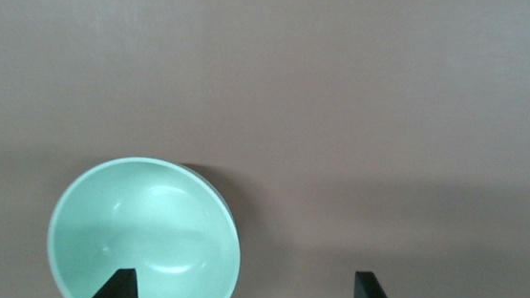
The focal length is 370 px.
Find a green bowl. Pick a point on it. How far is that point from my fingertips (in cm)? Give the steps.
Where the fingertips would meet: pixel (249, 279), depth ≈ 16.4 cm
Green bowl: pixel (144, 214), depth ≈ 30.5 cm
Forward = object depth − fingertip depth = 30.5 − 16.4 = 14.1 cm
Right of the fingertips ≈ -9.6 cm
Down from the fingertips ≈ -0.2 cm
Distance = √(forward² + right² + down²) = √(14.1² + (-9.6)² + (-0.2)²) = 17.1 cm
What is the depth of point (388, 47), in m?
0.281
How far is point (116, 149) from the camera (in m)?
0.303
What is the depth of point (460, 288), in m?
0.305
